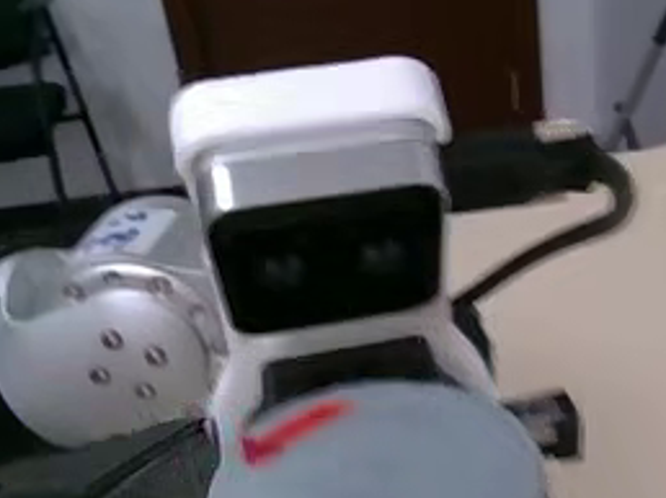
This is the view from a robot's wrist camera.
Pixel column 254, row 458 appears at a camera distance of 14.5 cm.
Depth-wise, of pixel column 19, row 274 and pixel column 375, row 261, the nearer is pixel column 375, row 261.
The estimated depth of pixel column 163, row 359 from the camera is 28.0 cm.
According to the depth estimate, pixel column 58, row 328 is 28.3 cm from the camera.
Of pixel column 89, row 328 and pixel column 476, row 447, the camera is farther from pixel column 89, row 328.
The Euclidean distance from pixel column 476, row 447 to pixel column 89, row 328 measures 16.6 cm.
